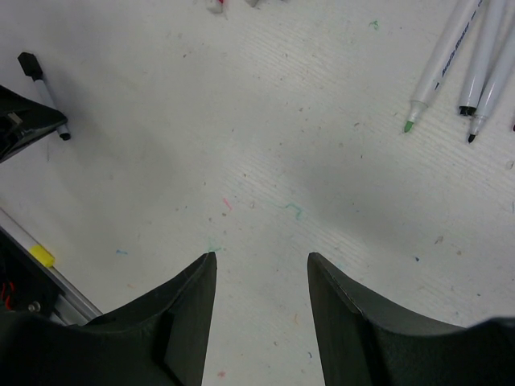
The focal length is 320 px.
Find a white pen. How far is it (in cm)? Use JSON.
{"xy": [463, 15], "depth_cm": 19.3}
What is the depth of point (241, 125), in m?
0.266
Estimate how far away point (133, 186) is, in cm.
31.6
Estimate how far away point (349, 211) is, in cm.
24.2
